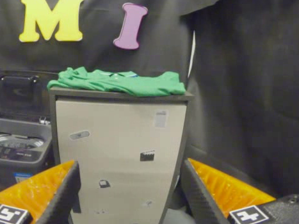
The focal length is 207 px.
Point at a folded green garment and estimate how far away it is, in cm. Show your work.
Pixel: (118, 82)
Edge pixels: (58, 79), (184, 85)
Apparent size = sqrt((184 - 58)^2 + (85 - 79)^2) = 126 px
Actual size ≈ 35.0 cm
Distance from the camera = focal length * actual size / apparent size = 207 * 35.0 / 126 = 57.5 cm
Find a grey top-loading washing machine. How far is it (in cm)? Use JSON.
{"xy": [2, 151], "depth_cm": 57.0}
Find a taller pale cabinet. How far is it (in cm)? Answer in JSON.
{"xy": [120, 170], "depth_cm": 57.9}
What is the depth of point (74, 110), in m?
0.52
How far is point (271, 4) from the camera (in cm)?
55.3
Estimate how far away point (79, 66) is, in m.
1.12
